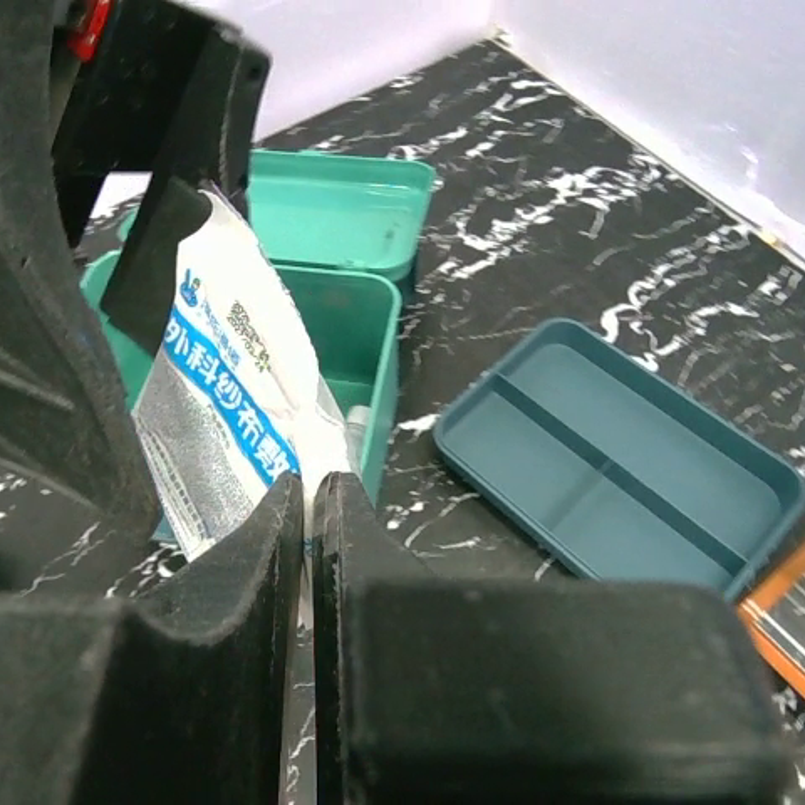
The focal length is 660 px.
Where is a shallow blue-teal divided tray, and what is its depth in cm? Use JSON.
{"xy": [638, 485], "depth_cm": 44.8}
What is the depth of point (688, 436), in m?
0.483
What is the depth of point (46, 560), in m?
0.477
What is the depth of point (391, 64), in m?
0.743
